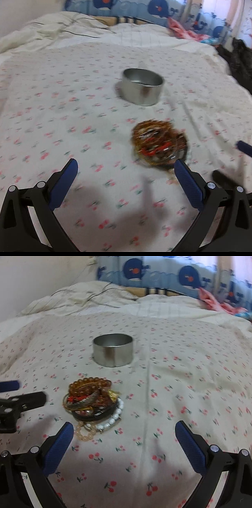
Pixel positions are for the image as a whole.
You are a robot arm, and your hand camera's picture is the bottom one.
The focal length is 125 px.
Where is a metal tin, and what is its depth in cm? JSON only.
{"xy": [112, 350], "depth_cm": 24.8}
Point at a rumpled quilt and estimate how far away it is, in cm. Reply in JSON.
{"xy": [83, 298], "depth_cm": 67.2}
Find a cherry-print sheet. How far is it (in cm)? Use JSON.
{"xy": [184, 394], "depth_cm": 20.3}
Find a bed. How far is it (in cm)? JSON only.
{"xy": [195, 384], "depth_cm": 22.5}
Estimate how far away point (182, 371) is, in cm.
23.4
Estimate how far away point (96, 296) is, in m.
0.700
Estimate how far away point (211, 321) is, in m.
0.483
